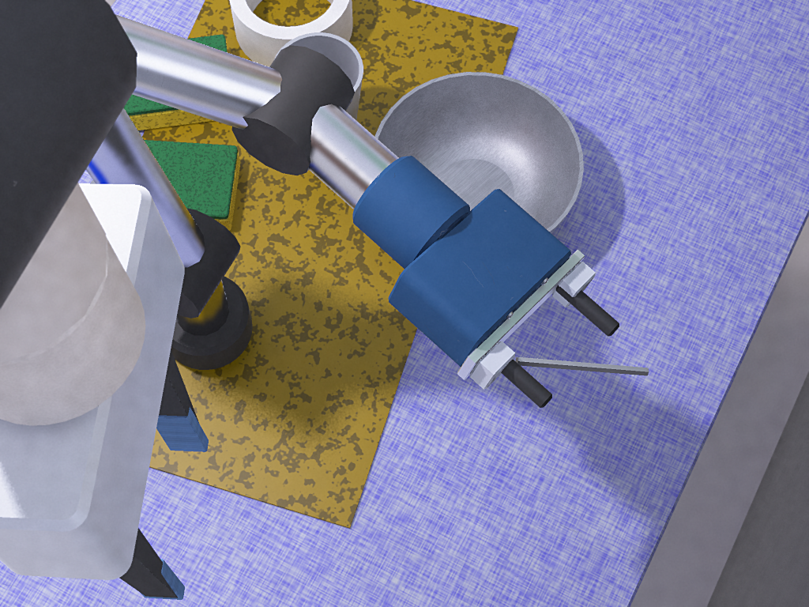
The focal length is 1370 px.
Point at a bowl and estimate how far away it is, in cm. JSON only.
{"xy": [491, 141], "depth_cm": 110.9}
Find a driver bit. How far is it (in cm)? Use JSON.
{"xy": [582, 366], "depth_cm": 77.3}
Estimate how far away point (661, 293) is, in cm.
106.3
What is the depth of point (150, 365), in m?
0.495
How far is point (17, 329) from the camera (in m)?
0.393
